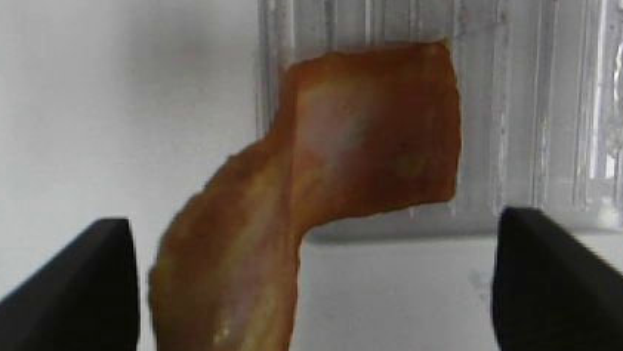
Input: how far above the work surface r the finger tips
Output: 6.8 centimetres
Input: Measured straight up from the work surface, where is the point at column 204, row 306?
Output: 8.5 centimetres
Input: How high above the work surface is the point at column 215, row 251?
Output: 8.2 centimetres
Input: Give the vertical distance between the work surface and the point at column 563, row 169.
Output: 0.0 centimetres
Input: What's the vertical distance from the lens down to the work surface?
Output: 17.8 centimetres
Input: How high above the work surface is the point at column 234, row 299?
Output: 7.9 centimetres
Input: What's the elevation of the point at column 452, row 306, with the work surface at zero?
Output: 2.7 centimetres
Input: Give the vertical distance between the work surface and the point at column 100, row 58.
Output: 0.0 centimetres
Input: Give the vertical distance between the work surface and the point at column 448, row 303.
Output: 2.5 centimetres
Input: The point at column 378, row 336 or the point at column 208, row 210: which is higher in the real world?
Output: the point at column 208, row 210
